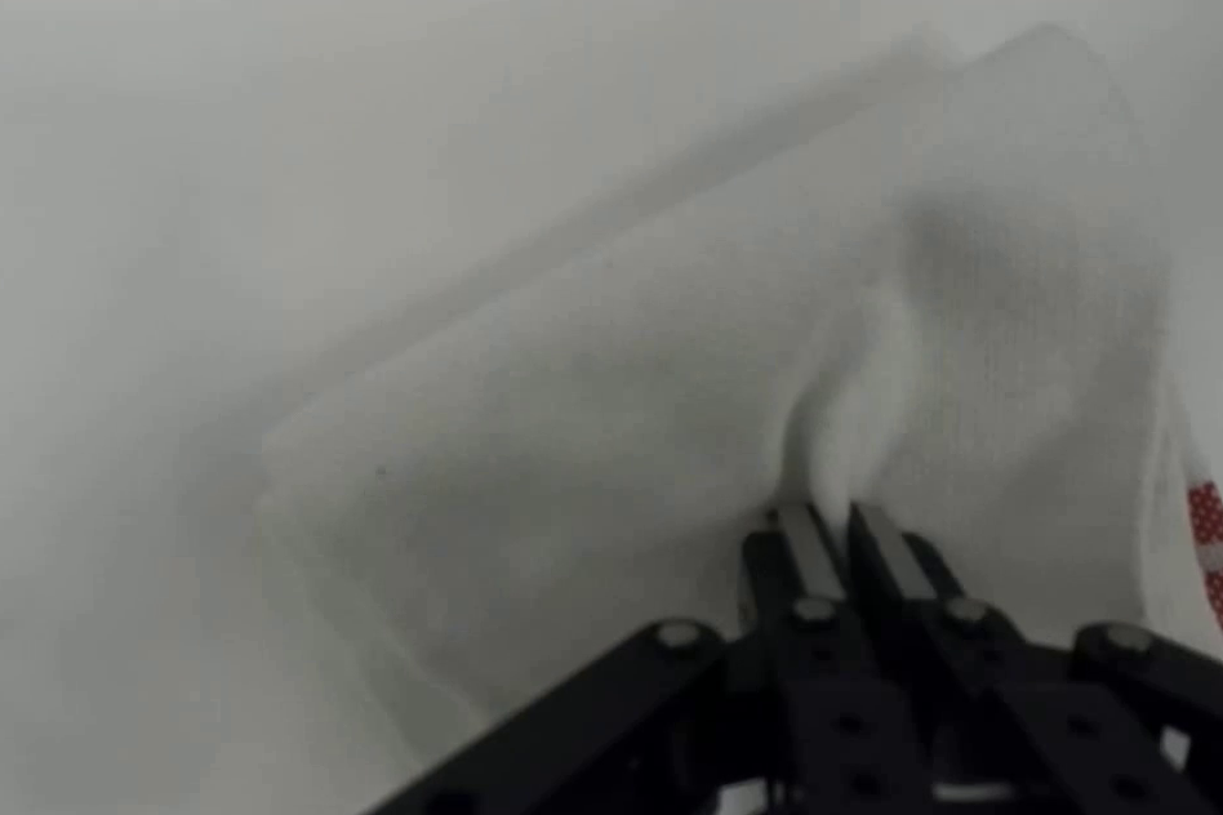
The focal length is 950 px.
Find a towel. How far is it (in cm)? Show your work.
Pixel: (863, 330)
Edge pixels: (300, 623), (1164, 361)
Size in the image = √((1164 - 300)² + (623 - 361)²) = 903 px
Real size ≈ 16.1 cm
Distance = focal length · real size / size in the image = 950 · 16.1 / 903 = 16.9 cm
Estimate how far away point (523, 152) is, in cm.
17.1
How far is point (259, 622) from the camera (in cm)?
17.6
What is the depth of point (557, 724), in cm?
10.3
